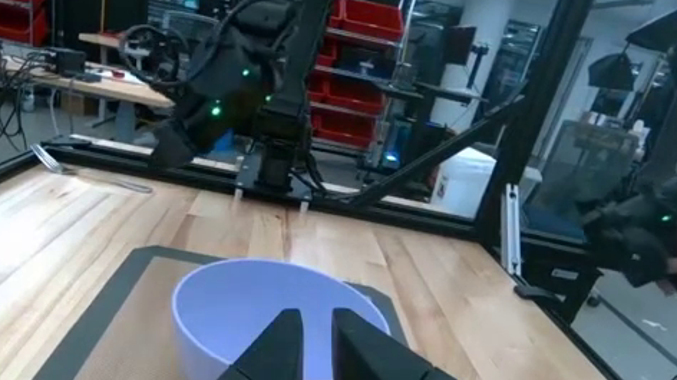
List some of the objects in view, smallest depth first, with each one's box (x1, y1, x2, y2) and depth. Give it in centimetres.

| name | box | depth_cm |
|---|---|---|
| red storage bin | [326, 79, 383, 115] | 350.4 |
| red storage bin | [314, 112, 374, 149] | 352.0 |

